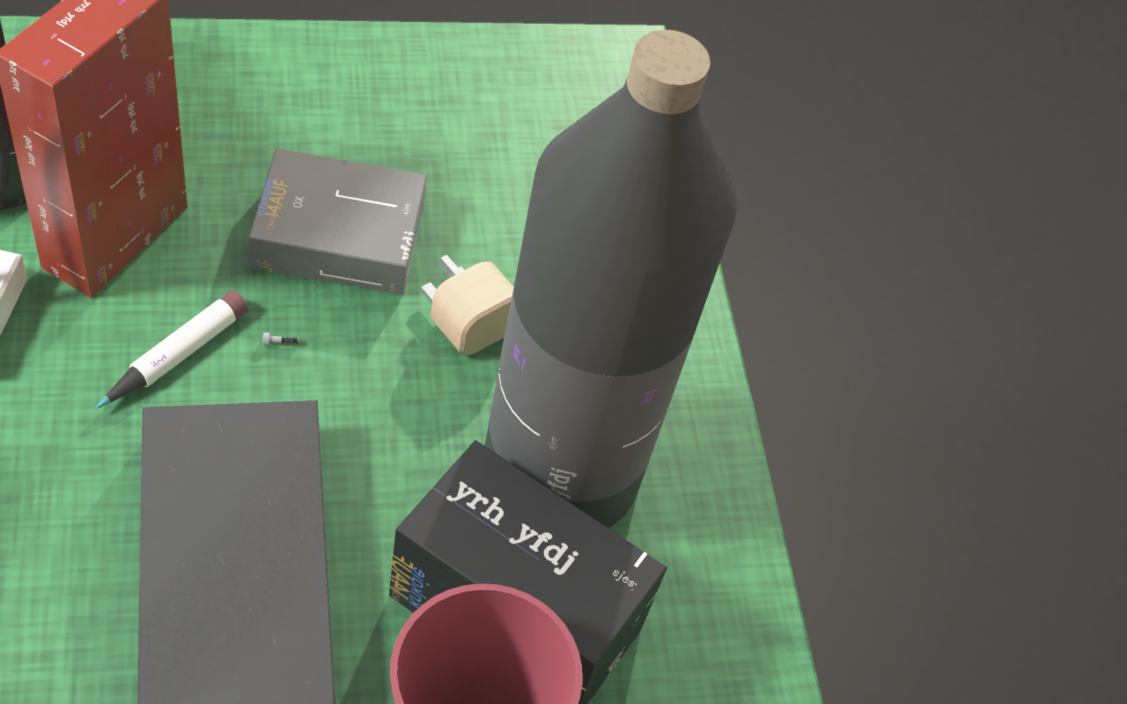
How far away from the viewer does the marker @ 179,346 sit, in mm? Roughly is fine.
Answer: 842
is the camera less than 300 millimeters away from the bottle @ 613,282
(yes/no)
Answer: no
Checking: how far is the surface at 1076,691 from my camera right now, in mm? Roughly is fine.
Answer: 1843
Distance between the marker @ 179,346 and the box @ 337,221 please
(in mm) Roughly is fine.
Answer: 117
